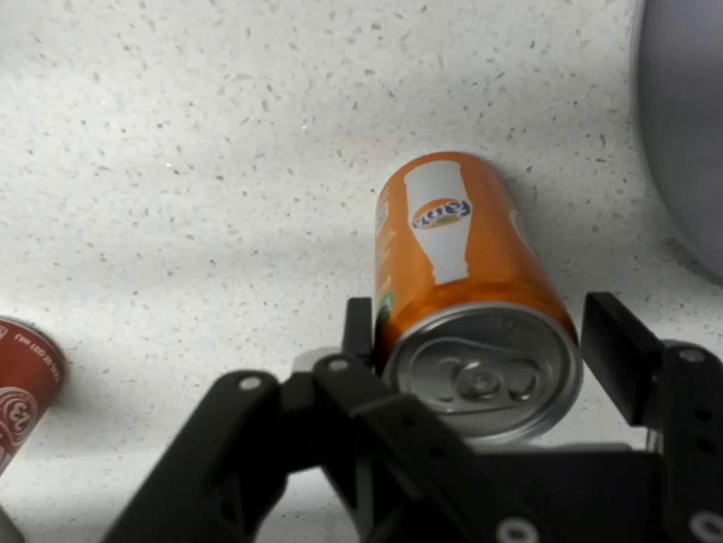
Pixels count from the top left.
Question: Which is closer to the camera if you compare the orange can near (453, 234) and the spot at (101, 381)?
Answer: The closer one is the orange can near (453, 234).

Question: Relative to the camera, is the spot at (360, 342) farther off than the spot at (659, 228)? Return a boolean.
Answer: False

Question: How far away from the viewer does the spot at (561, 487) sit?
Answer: The spot at (561, 487) sits about 85 millimetres away.

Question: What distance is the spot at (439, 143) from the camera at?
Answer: Depth: 218 millimetres.

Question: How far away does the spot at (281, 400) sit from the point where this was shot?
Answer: Estimated at 117 millimetres.

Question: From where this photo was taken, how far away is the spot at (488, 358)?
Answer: The spot at (488, 358) sits about 145 millimetres away.

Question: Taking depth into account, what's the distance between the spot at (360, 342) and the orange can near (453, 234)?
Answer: Just about 47 millimetres.

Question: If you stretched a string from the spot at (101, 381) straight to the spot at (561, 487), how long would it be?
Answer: ~268 millimetres

